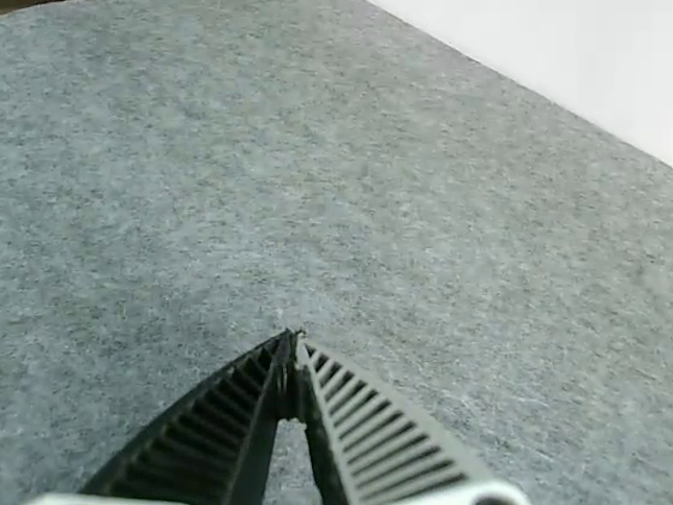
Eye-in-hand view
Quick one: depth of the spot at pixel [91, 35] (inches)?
15.0 in
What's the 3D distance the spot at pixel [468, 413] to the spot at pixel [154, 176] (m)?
0.200 m
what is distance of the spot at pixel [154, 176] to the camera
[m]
0.294 m
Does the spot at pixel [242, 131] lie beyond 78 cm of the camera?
nope
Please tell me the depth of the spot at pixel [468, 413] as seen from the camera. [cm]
23.1 cm
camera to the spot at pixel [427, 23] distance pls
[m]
0.496 m
